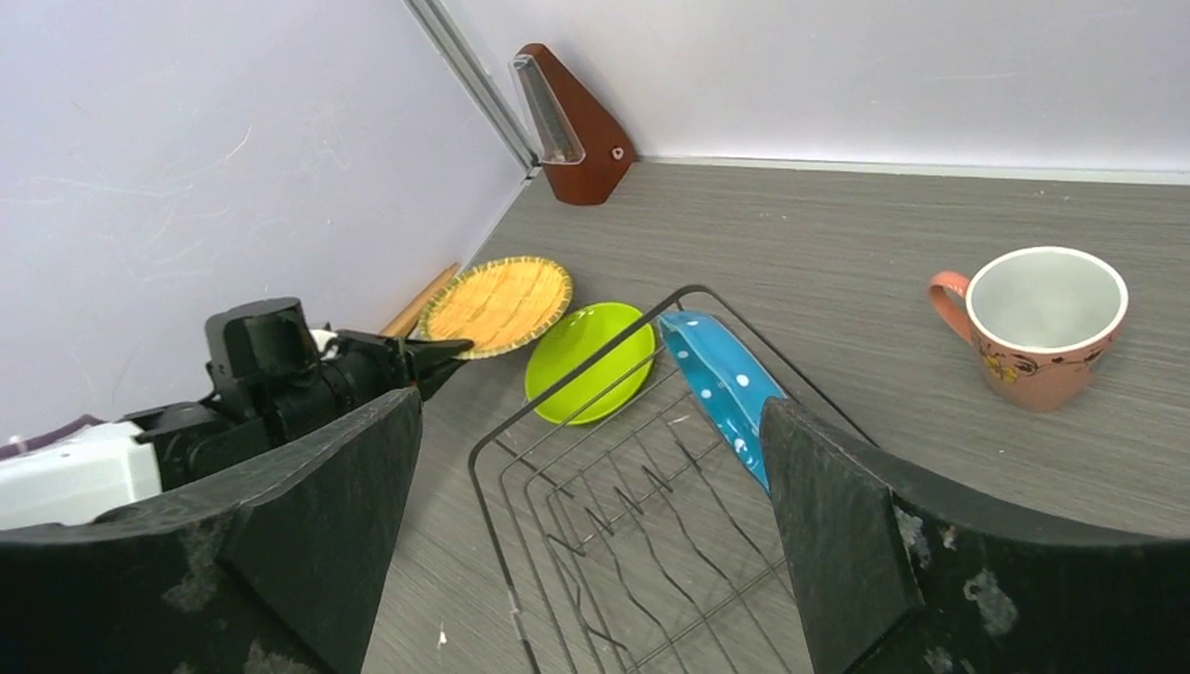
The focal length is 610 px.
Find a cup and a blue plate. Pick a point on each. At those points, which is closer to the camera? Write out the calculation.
Cup: pixel (1039, 315), depth: about 41.7 cm
Blue plate: pixel (729, 379), depth: about 33.4 cm
Comparison: 33.4 < 41.7
Answer: blue plate
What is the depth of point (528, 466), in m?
0.62
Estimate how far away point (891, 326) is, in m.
0.52
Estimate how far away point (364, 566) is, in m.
0.12
